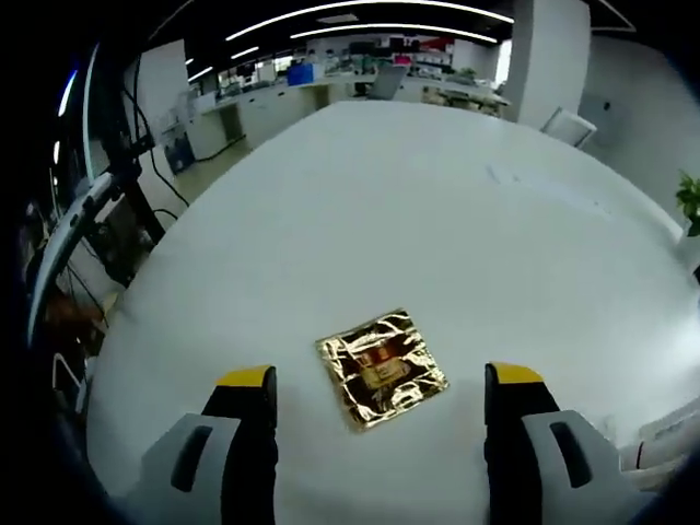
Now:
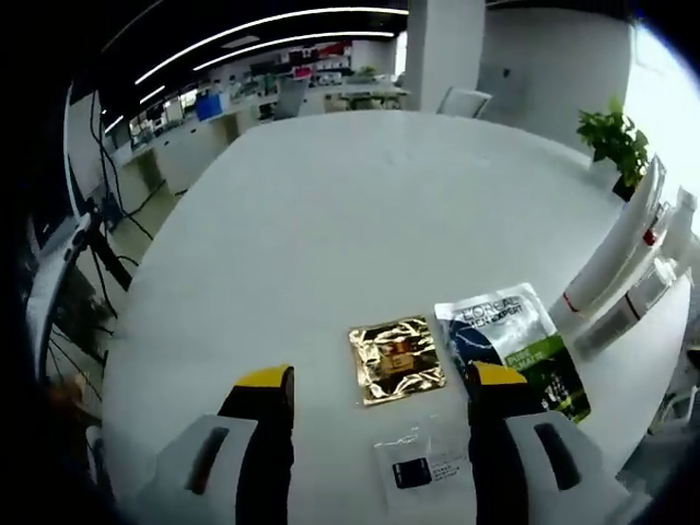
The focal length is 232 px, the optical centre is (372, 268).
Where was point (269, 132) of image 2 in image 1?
[351, 112]
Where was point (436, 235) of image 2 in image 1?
[528, 317]
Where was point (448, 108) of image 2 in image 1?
[553, 130]
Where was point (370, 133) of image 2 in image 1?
[467, 137]
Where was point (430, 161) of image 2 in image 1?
[534, 192]
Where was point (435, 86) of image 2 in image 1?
[536, 103]
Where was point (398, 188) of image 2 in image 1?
[494, 223]
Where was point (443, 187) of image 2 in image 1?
[548, 237]
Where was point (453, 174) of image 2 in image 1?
[559, 219]
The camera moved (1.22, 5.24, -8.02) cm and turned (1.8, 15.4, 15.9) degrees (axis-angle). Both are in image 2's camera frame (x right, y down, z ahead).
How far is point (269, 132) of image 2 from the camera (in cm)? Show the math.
Match in image 1: (351, 112)
Lens distortion: too large to triangulate
Estimated depth ~ 60.3 cm
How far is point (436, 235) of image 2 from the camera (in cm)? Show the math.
Match in image 1: (528, 317)
Lens distortion: too large to triangulate
Estimated depth ~ 25.7 cm
